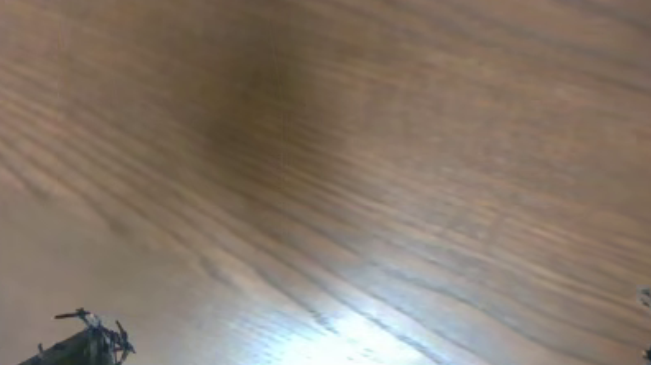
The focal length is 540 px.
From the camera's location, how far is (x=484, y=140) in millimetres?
307

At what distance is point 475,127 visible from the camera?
0.309 meters

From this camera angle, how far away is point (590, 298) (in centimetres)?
28.4

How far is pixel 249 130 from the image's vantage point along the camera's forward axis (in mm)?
367

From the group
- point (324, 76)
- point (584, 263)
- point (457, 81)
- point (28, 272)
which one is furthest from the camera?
point (28, 272)

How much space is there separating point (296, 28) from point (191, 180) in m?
0.128

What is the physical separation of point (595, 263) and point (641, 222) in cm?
3.3

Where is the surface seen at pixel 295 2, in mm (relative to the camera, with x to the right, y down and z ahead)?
(-19, -119, 354)

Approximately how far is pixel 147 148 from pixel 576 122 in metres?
0.291

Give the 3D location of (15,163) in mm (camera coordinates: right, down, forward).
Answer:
(-248, -15, 448)

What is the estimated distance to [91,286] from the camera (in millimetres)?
418

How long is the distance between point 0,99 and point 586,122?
443 mm

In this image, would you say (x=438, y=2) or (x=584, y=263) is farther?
(x=438, y=2)

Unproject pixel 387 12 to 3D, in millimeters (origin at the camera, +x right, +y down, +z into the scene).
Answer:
(39, -106, 330)

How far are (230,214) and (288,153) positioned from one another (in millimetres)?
59

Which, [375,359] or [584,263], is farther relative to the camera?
[375,359]

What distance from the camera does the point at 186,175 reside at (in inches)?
15.17

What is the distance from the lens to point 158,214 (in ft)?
1.294

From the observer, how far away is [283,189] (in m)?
0.356

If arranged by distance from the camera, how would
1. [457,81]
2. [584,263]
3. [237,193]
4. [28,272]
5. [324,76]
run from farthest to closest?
[28,272] → [237,193] → [324,76] → [457,81] → [584,263]

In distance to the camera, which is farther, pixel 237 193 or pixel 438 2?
pixel 237 193

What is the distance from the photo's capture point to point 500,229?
0.994ft

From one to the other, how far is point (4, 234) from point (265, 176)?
0.243m
